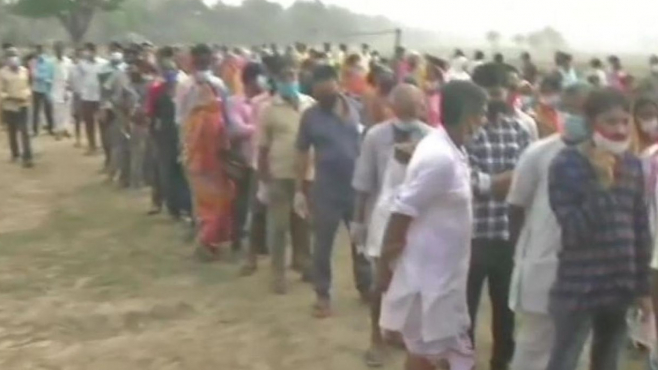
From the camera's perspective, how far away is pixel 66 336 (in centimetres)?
703

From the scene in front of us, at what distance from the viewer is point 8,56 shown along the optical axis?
46.3ft

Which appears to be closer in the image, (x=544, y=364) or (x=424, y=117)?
(x=544, y=364)

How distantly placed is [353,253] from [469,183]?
10.1 ft

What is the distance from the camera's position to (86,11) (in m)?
55.5

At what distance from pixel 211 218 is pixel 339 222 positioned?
2.16 m

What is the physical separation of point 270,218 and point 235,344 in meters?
1.29

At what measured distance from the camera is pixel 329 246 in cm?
693

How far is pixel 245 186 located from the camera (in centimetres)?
892

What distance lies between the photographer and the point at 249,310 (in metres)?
7.52

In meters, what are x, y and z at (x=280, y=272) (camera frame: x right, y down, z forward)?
(-0.35, 0.64, 7.84)

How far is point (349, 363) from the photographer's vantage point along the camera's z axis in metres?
6.33

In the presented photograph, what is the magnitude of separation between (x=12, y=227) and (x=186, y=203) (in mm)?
1952

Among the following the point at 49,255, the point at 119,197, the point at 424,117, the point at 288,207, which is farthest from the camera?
the point at 119,197

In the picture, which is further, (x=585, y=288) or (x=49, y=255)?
(x=49, y=255)

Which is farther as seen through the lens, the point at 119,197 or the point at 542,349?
the point at 119,197

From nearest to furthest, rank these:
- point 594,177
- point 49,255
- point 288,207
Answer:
point 594,177 → point 288,207 → point 49,255

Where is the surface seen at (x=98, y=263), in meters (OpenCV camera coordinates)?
(-1.96, 0.67, 9.13)

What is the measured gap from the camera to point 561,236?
432 centimetres

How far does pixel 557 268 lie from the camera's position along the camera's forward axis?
439cm

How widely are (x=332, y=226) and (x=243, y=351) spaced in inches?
38.1

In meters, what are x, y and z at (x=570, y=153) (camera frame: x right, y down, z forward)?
(0.94, -0.12, 4.16)

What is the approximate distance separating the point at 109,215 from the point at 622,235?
7780 millimetres
